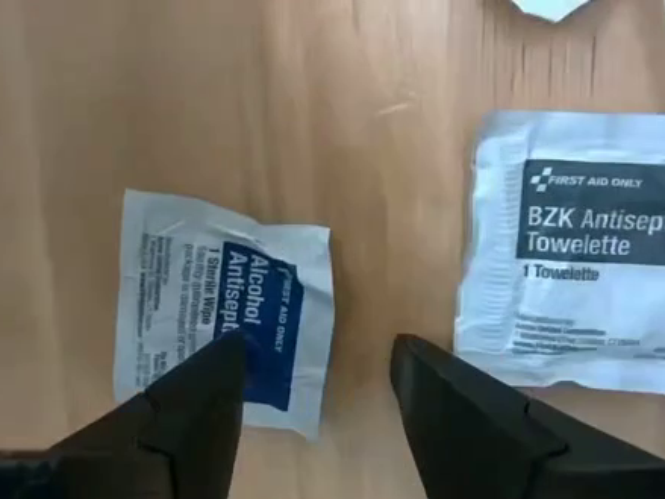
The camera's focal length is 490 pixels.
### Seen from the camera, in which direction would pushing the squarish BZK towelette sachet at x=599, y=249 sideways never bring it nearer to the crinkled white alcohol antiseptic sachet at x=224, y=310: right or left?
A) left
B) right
B)

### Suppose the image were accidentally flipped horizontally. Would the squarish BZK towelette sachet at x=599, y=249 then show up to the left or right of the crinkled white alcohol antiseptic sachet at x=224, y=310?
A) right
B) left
B)

